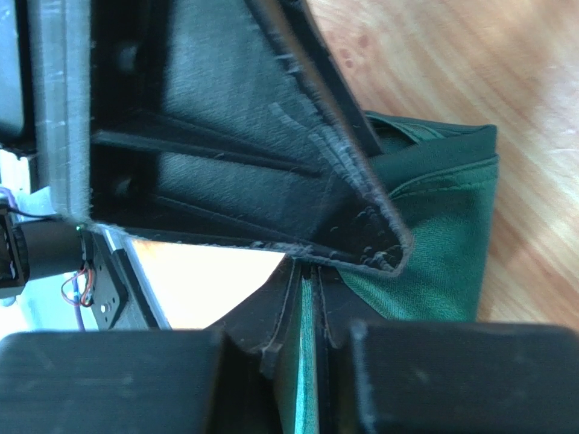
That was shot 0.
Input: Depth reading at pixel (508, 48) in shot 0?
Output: 126 millimetres
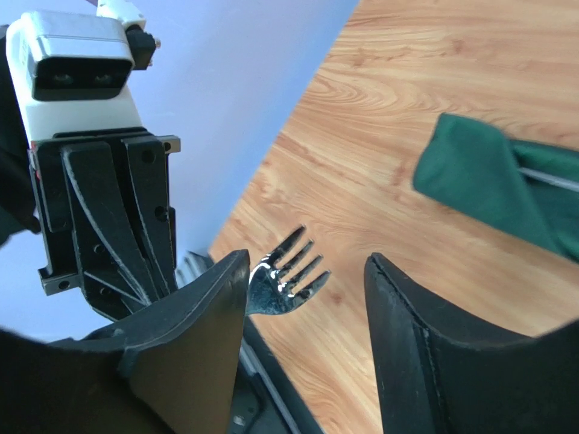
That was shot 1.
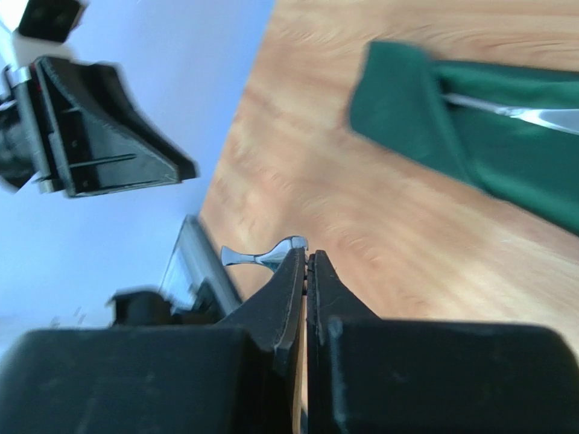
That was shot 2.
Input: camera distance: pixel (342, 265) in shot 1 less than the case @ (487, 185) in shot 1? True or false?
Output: false
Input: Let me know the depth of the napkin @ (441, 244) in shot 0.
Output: 143 millimetres
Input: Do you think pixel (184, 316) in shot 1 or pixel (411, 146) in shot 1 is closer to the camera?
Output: pixel (184, 316) in shot 1
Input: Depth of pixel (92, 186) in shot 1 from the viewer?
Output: 201 millimetres
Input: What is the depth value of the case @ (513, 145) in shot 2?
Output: 249 millimetres
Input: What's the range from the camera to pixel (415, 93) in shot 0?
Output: 152 millimetres
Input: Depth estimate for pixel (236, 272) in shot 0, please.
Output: 258 millimetres
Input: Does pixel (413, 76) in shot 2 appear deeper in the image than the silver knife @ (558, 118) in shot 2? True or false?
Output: true
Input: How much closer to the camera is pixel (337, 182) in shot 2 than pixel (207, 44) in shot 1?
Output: 242 millimetres
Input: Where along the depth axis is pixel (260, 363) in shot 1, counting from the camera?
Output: 527 millimetres
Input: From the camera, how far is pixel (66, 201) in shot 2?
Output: 729 millimetres
